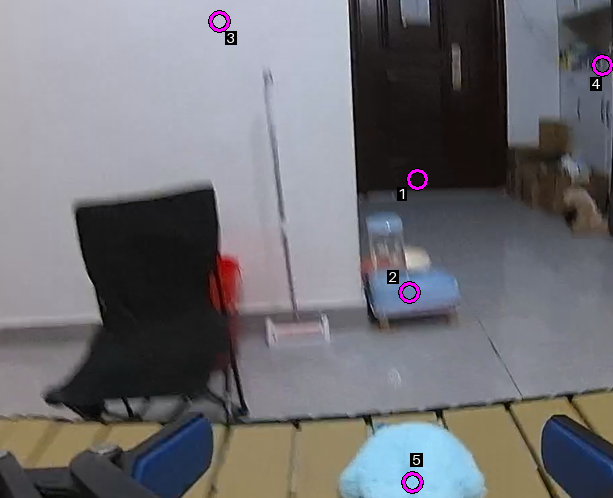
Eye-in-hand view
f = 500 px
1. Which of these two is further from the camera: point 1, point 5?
Point 1
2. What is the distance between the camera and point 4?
2.77 meters
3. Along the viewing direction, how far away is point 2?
1.64 meters
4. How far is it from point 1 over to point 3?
2.58 meters
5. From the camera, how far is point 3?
1.43 meters
